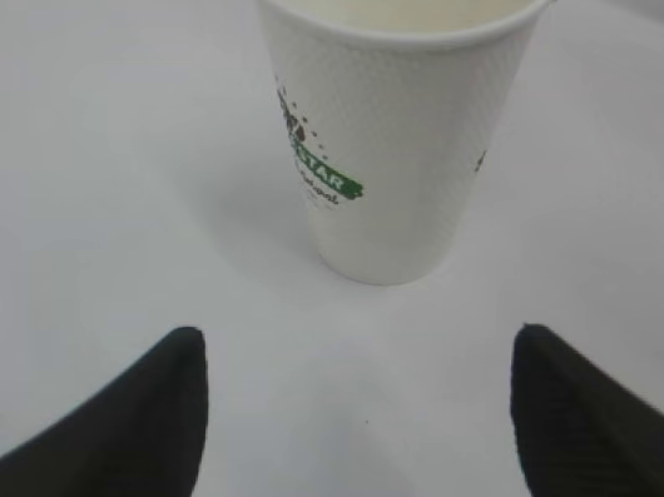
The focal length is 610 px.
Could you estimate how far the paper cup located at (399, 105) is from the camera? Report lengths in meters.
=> 0.156 m.
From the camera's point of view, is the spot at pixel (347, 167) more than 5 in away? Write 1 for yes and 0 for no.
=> 1
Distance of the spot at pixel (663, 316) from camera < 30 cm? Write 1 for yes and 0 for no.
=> 1
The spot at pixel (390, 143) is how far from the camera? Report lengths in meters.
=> Roughly 0.168 m.
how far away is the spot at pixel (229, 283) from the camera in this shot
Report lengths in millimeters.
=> Looks like 240 mm.
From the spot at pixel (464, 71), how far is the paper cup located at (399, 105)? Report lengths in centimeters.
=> Best guess: 1.8 cm.
